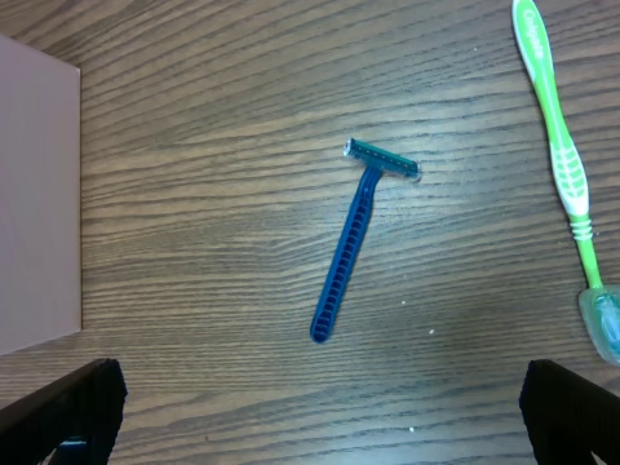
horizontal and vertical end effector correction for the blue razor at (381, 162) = Right by 1.4 in, up by 0.4 in
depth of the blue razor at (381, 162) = 9.0 in
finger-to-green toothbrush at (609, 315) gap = 6.5 in
